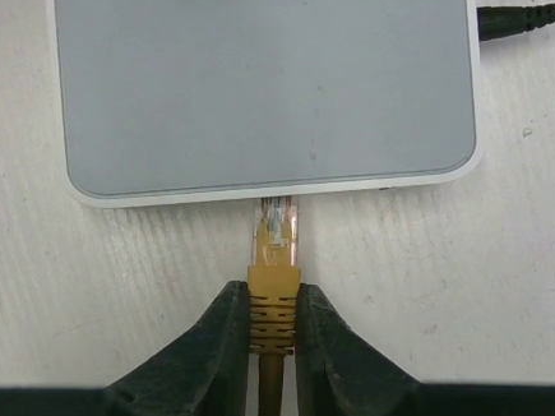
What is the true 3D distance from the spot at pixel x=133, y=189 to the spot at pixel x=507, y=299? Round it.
Roughly 10 centimeters

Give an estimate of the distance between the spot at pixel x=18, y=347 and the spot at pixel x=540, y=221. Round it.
Roughly 15 centimeters

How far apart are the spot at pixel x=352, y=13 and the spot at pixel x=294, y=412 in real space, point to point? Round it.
Roughly 11 centimeters

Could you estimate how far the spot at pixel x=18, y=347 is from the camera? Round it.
Roughly 16 centimeters

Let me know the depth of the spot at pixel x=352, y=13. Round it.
Roughly 13 centimeters

